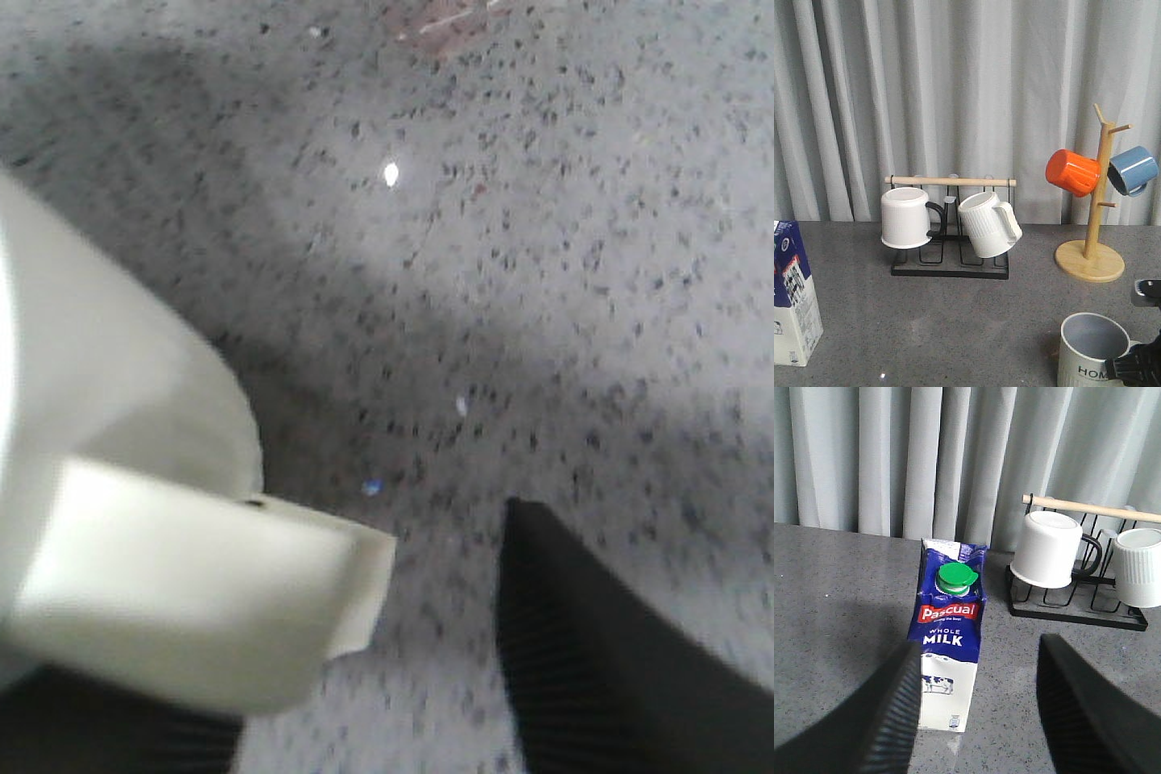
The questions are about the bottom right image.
The object referred to as the milk near 949,645 is roughly 0.206 m long.
In reality, the milk near 949,645 is 0.067 m wide.
From the viewpoint of this photo, the milk near 949,645 is 0.377 m away.
